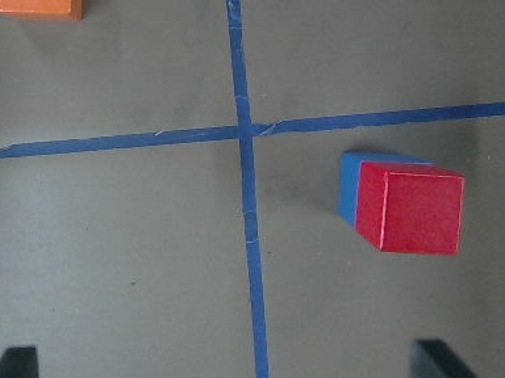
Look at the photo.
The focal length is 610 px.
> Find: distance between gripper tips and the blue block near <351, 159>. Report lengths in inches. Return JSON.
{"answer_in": 11.9}
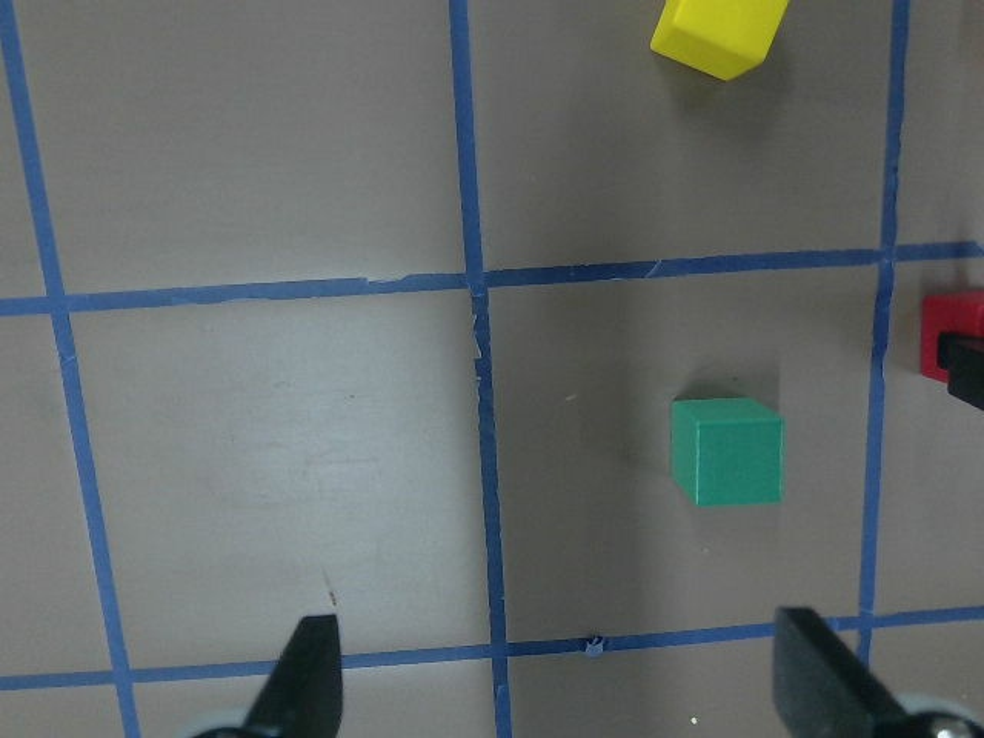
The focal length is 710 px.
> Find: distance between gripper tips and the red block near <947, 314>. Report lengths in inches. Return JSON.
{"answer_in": 14.3}
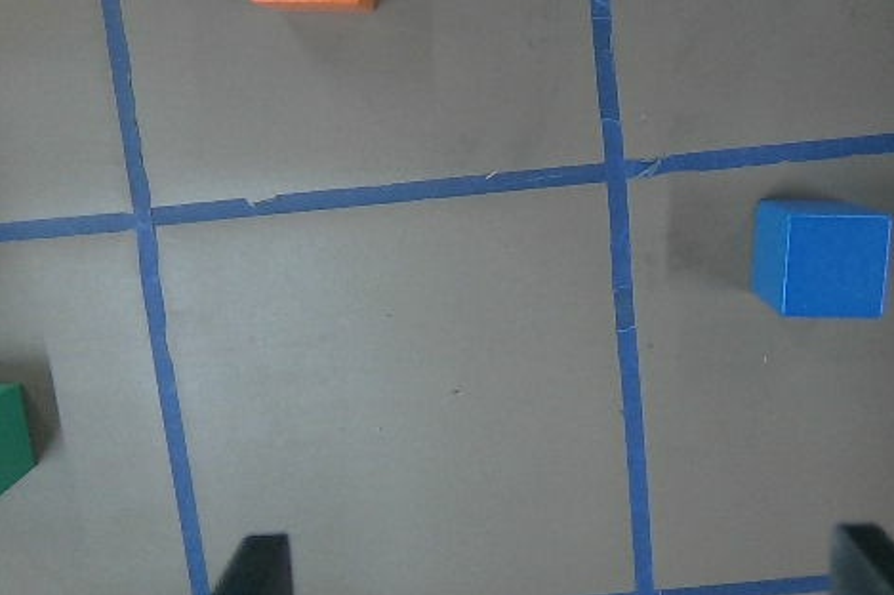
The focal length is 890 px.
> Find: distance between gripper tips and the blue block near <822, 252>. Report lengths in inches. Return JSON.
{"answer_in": 11.4}
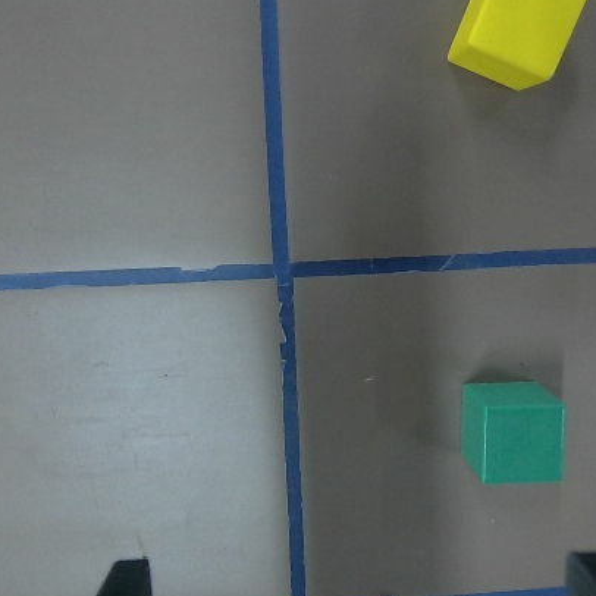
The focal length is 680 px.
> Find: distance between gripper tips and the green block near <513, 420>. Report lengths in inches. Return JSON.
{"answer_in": 10.3}
